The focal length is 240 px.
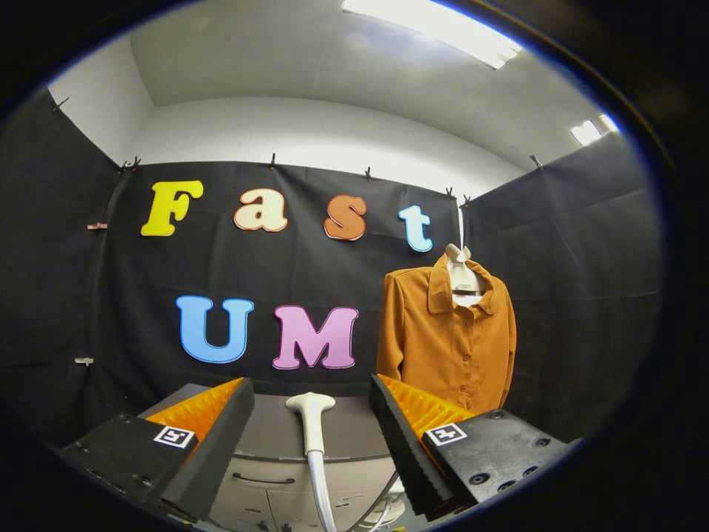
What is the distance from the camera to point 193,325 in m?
0.77

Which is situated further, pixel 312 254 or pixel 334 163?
pixel 334 163

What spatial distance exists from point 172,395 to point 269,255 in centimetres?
72.3

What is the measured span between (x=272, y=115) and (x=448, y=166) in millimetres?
1383

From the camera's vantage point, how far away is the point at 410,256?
1225 millimetres

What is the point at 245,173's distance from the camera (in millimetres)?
1013

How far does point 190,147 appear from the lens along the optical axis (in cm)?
102.5

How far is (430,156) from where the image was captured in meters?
1.65

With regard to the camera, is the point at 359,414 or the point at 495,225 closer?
the point at 359,414

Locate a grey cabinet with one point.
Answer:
(268, 468)

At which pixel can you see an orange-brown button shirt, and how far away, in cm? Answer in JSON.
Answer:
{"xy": [447, 336], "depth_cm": 53.0}

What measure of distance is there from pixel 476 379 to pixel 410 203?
3.680ft

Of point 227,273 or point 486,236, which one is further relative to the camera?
point 486,236

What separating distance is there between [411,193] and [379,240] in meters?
0.48

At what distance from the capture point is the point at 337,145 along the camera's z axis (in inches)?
53.19

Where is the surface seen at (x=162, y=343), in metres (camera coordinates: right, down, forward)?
(-0.754, 0.358, 0.691)

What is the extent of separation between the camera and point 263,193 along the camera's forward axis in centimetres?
101.8

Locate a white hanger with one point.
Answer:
[461,277]

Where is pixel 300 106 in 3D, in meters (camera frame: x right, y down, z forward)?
(-0.331, -1.367, 1.393)

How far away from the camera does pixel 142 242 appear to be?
0.73 meters
